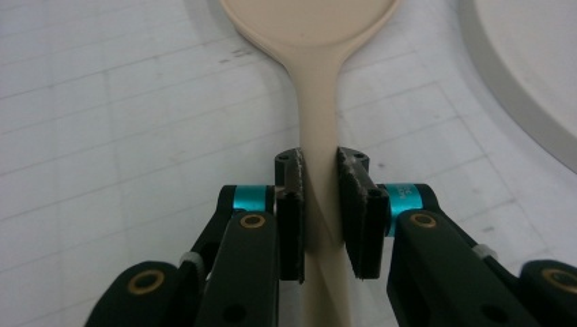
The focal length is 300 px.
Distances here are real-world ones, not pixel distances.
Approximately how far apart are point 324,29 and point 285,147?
0.06 metres

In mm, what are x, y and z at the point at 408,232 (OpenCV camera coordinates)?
(25, 15, 62)

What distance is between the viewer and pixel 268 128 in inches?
4.91

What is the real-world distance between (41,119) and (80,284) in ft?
0.25

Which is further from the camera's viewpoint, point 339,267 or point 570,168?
point 570,168

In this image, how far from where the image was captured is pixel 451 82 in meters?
0.13

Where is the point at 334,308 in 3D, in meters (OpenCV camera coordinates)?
(0.013, 0.041, 0.083)

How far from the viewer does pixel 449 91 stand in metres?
0.13

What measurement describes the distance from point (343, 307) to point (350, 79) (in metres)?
0.09

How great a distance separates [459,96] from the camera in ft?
0.43

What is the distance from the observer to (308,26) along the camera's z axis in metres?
0.14

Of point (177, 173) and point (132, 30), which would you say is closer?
point (177, 173)

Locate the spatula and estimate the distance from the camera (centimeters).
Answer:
(316, 82), 11.5 centimeters

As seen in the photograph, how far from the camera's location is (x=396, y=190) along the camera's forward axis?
0.255ft

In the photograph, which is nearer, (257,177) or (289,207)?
(289,207)

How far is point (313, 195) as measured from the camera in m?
0.09

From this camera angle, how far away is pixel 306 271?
0.284 feet

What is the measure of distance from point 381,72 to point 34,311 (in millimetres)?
161
